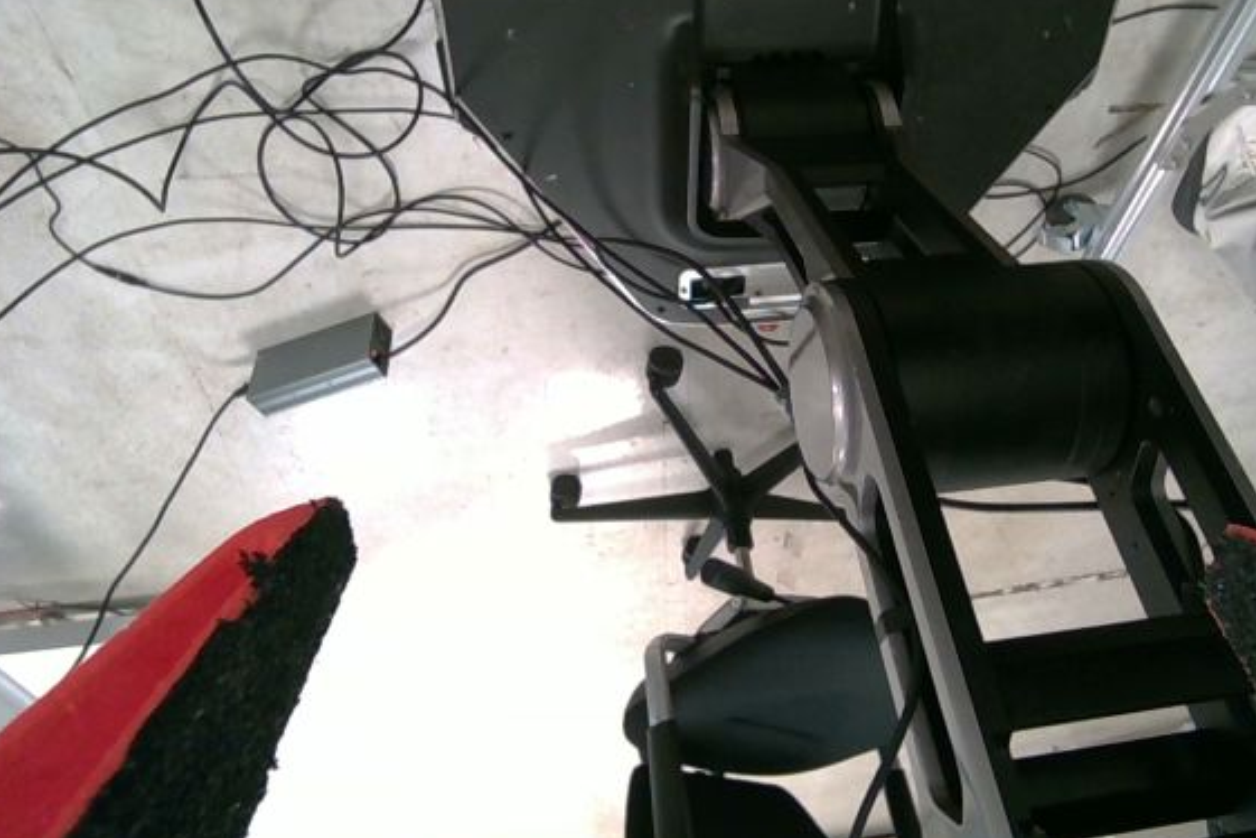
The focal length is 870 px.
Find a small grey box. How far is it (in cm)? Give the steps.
Pixel: (316, 361)
Opposite edges: (247, 388), (391, 339)
Apparent size = sqrt((391 - 247)^2 + (388 - 339)^2) = 152 px
Actual size ≈ 22.5 cm
Depth = focal length * actual size / apparent size = 870 * 22.5 / 152 = 128.8 cm
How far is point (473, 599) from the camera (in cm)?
191.8
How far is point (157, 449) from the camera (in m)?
1.452
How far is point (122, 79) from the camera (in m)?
1.006
